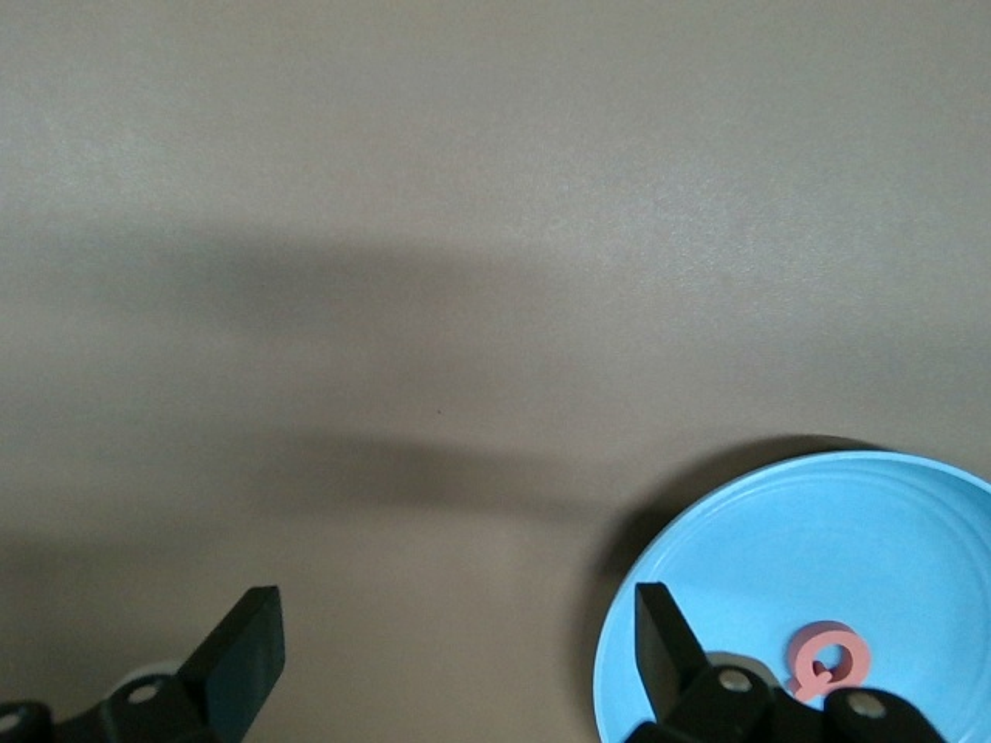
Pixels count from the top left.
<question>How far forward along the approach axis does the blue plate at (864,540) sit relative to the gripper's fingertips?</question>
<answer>8.3cm</answer>
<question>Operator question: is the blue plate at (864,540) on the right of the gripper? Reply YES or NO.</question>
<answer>YES</answer>
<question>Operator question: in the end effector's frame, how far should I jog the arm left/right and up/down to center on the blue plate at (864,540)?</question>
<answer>right: 16.6cm and down: 2.1cm</answer>
